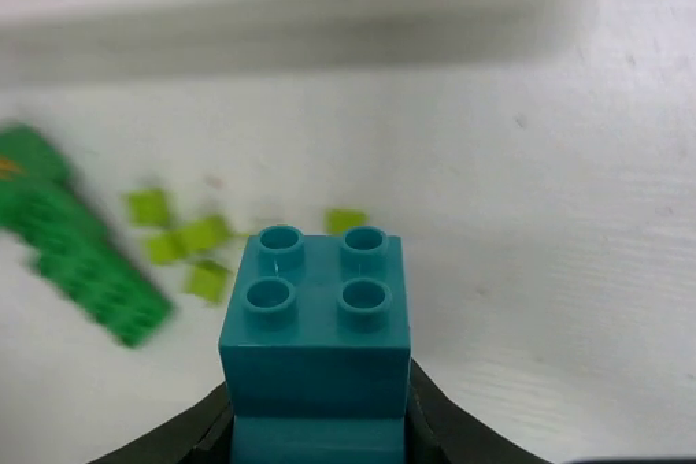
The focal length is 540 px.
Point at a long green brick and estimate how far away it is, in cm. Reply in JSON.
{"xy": [62, 256], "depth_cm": 23.7}
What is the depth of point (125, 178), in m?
0.253
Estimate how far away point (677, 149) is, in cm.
17.9
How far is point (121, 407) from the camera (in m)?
0.287
